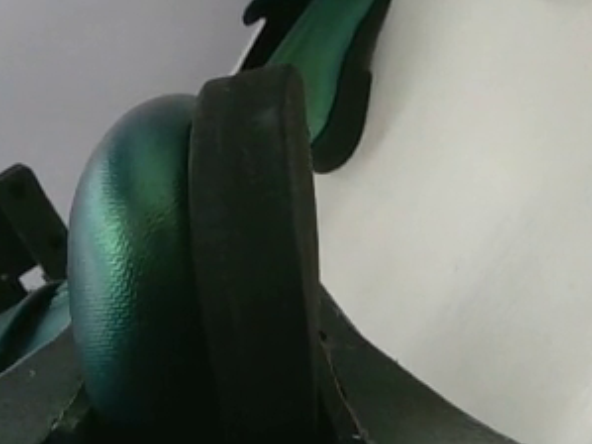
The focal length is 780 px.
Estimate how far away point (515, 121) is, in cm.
49.9
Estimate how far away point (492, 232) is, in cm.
48.1
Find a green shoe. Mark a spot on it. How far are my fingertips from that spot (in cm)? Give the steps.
Where the fingertips would meet: at (216, 286), depth ≈ 14.9 cm
Green shoe: at (321, 14), depth ≈ 64.6 cm
Ahead = object depth - fingertip depth = 64.6 - 14.9 = 49.7 cm
Right of the fingertips ≈ 7.5 cm
Down from the fingertips ≈ -15.8 cm
Distance = √(ahead² + right² + down²) = √(49.7² + 7.5² + (-15.8)²) = 52.7 cm
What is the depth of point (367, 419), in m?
0.08
